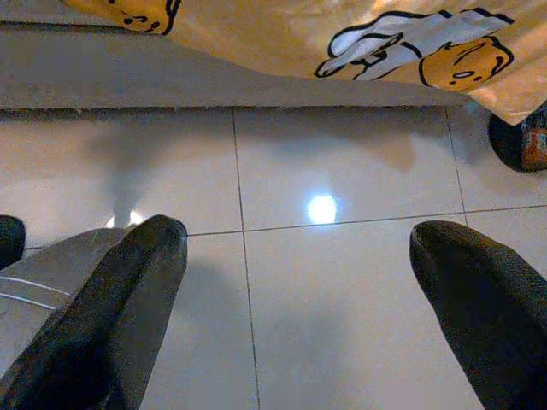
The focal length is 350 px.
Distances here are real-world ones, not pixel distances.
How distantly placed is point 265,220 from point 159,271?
1.988 ft

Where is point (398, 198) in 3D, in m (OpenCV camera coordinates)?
(0.266, -0.013, 0.746)

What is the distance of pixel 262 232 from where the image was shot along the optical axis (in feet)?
2.229

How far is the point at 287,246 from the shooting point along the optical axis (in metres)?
0.685

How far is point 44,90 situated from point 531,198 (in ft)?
3.368

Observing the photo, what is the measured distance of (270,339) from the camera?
0.647 metres

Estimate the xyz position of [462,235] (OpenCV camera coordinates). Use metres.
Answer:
(0.045, 0.007, 0.084)

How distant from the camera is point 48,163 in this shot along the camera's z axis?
609 millimetres

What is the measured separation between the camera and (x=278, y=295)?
0.665 meters

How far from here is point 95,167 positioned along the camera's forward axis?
626 millimetres

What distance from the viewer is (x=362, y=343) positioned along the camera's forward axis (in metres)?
0.676

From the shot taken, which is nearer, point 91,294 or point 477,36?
point 91,294

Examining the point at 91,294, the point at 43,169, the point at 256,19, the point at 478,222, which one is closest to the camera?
the point at 91,294

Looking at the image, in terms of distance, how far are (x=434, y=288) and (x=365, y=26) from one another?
382 millimetres

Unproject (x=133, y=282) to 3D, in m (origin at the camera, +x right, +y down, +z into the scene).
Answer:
(-0.027, 0.015, 0.067)

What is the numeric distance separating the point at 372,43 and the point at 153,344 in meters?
0.459

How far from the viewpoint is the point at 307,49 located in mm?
419

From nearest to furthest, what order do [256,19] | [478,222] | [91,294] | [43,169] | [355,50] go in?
[91,294]
[256,19]
[355,50]
[43,169]
[478,222]

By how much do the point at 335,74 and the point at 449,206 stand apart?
1.469 feet

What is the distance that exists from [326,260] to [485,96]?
0.408 metres

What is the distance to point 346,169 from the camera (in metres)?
0.727

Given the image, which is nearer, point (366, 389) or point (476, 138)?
point (366, 389)

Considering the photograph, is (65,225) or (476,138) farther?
(476,138)
